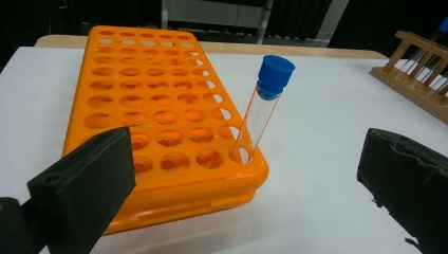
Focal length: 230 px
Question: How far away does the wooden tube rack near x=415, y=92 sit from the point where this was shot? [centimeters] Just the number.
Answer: 39.0

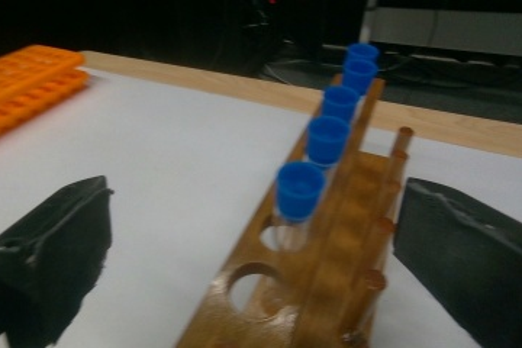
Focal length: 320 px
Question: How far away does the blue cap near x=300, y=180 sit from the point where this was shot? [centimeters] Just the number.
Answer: 11.0

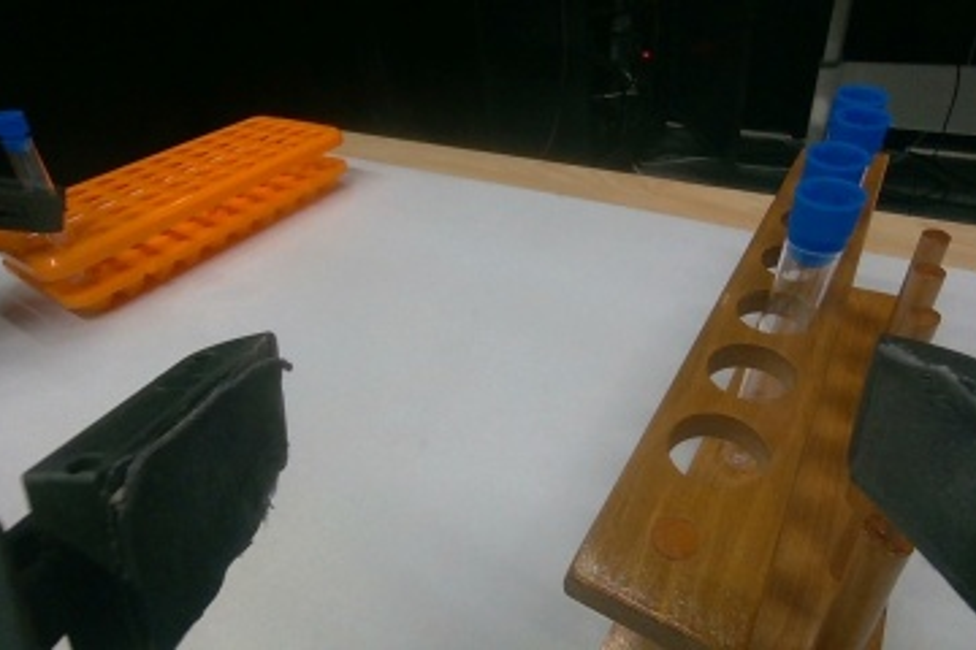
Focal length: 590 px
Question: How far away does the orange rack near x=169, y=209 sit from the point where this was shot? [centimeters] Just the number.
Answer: 40.0

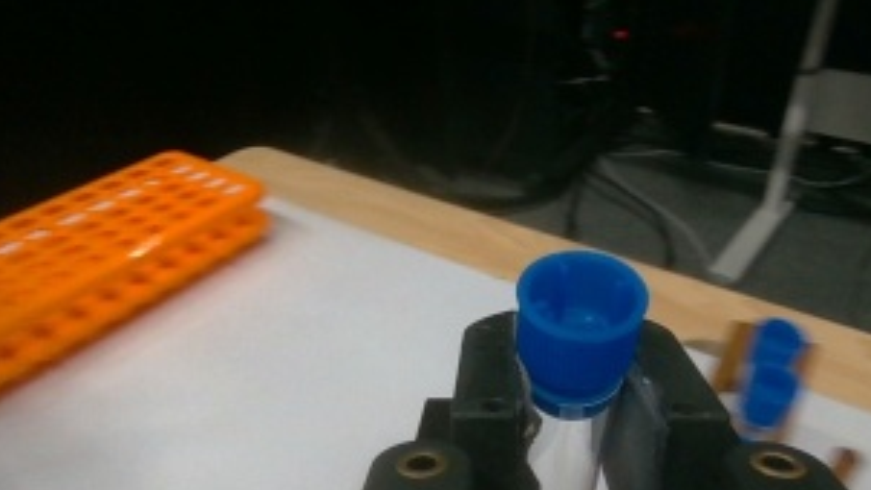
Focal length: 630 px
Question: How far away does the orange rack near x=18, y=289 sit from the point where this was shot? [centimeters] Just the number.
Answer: 38.2

